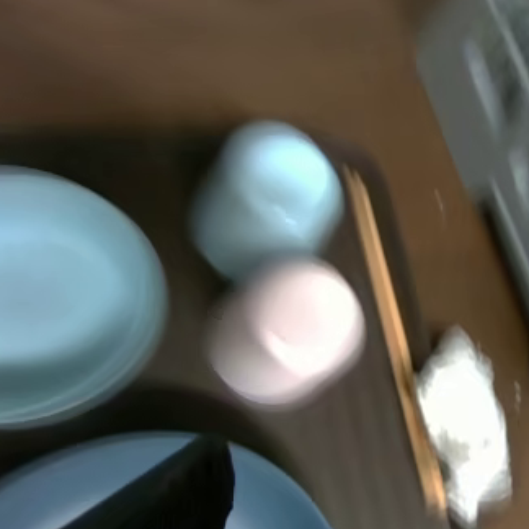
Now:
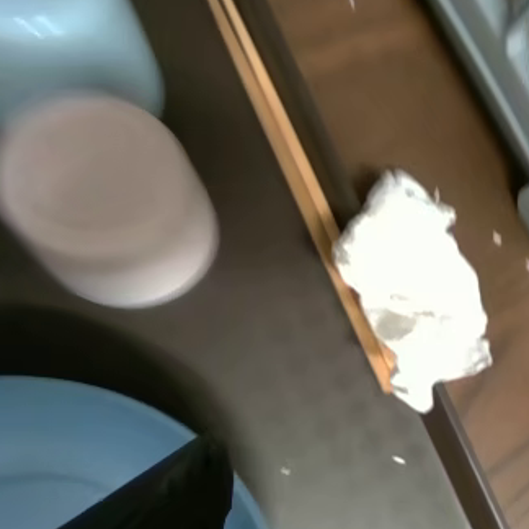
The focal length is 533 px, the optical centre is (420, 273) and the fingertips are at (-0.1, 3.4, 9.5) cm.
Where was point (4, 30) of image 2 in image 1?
[270, 218]
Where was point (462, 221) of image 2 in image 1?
[497, 376]
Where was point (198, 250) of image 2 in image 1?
[332, 374]
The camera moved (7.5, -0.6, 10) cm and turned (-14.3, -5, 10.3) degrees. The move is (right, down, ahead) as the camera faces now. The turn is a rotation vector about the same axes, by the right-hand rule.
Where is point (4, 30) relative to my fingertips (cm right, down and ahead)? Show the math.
Same point in image 1: (270, 218)
Lens distortion: small
With the camera's turn undone = (270, 218) rotated by (14.3, 5, -10.3) degrees = (293, 106)
Parallax in x = 293 - 4 = 289 px
Pixels from centre = 293 - 420 = -127 px
Depth = (focal length * move right - pixels from centre * move ahead) / parallax = (533 * 7.5 - (-127) * 10) / 289 = (3997.5 - (-1270)) / 289 = 5267.5 / 289 = 18.2 cm
Right of the camera ≈ -14.5 cm
Down from the camera ≈ -8.5 cm
Offset = (right, down, depth) - fingertips = (-14.5, -8.5, 18.2) - (-0.1, 3.4, 9.5) = (-14.4, -11.9, 8.7) cm
Between the fingers? no
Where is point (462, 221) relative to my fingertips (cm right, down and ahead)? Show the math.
Same point in image 1: (497, 376)
Lens distortion: small
With the camera's turn undone = (497, 376) rotated by (14.3, 5, -10.3) degrees = (549, 223)
Parallax in x = 549 - 462 = 87 px
Pixels from centre = 549 - 420 = 129 px
Depth = (focal length * move right - pixels from centre * move ahead) / parallax = (533 * 7.5 - 129 * 10) / 87 = (3997.5 - 1290) / 87 = 2707.5 / 87 = 31.1 cm
Right of the camera = (x - centre x) * depth / focal length = (462 - 420) * 31.1 / 533 = 2.5 cm
Down from the camera = (y - centre y) * depth / focal length = (221 - 273) * 31.1 / 533 = -3.0 cm
Offset = (right, down, depth) - fingertips = (2.5, -3.0, 31.1) - (-0.1, 3.4, 9.5) = (2.6, -6.4, 21.6) cm
Between the fingers? no
